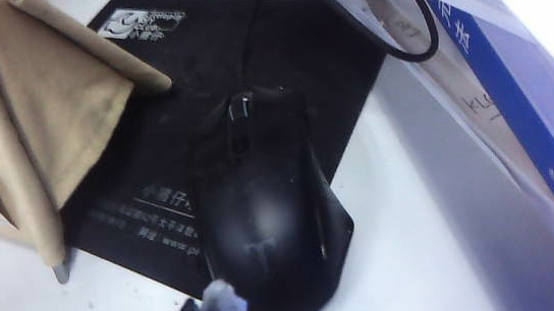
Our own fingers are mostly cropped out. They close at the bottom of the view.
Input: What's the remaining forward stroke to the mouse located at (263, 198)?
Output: 0.077 meters
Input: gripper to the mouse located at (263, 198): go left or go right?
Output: right
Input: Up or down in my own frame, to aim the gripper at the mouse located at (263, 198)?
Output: down
